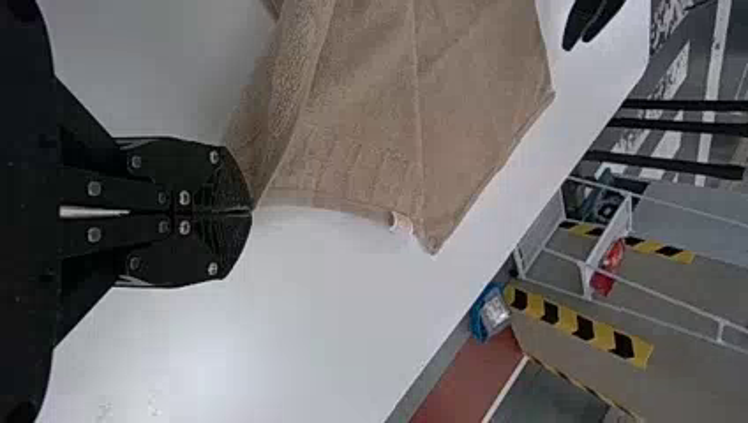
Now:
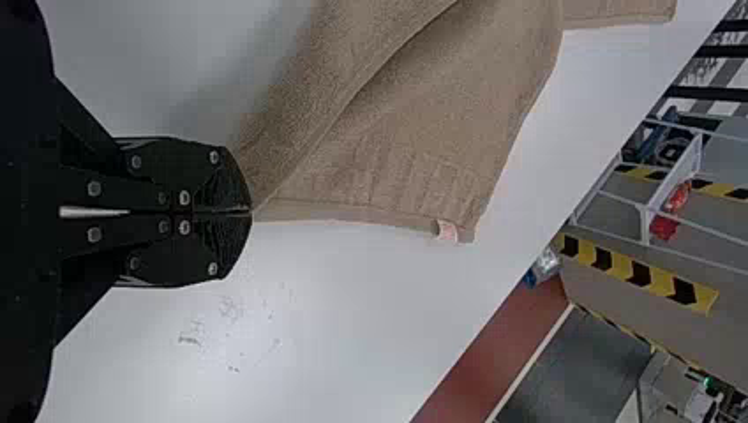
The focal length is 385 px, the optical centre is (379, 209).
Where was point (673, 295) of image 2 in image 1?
[614, 349]
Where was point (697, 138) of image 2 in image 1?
[627, 199]
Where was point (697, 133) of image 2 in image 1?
[627, 195]
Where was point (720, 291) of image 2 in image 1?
[654, 346]
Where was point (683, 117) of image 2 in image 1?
[617, 178]
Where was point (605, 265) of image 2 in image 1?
[553, 318]
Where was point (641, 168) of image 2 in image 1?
[582, 225]
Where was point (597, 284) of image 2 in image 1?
[547, 337]
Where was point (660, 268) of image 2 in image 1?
[602, 323]
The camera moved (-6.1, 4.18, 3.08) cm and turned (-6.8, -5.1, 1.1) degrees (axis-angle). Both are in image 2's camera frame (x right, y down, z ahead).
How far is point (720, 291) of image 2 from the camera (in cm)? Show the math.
Same point in image 1: (654, 346)
Lens distortion: small
Corrected for the turn = (654, 346) rotated by (6.8, 5.1, -1.1) degrees = (701, 298)
Parallax in x = 701 − 720 = -19 px
Pixels from centre = 701 − 379 = 322 px
Depth = (focal length × move right − pixels from centre × move ahead) ÷ parallax = (385 × (-6.1) − 322 × 3.08) ÷ (-19) = (-2348.5 − 991.76) ÷ (-19) = -3340.26 ÷ (-19) = 175.8 cm
